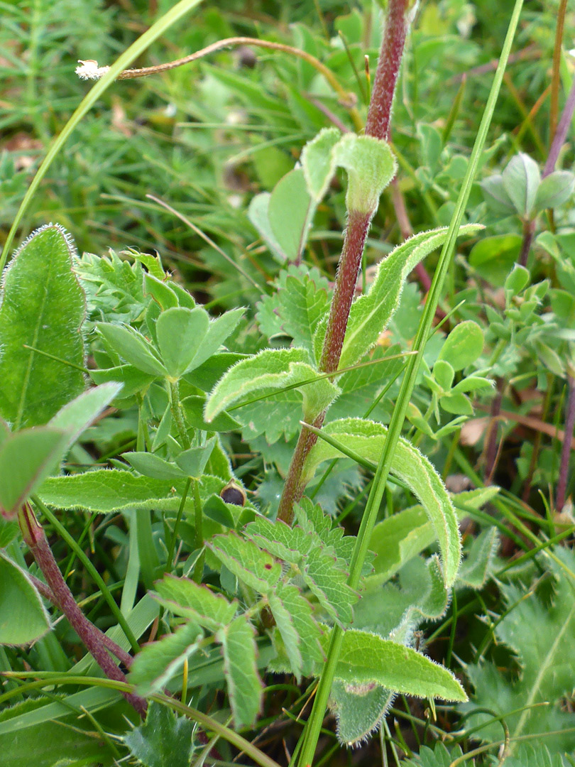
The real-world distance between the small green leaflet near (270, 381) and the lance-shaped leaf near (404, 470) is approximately 0.04 meters.
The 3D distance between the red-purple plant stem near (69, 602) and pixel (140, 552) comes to 0.03 meters.
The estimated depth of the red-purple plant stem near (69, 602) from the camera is 0.19 meters.
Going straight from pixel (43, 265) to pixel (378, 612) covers 0.12 meters.
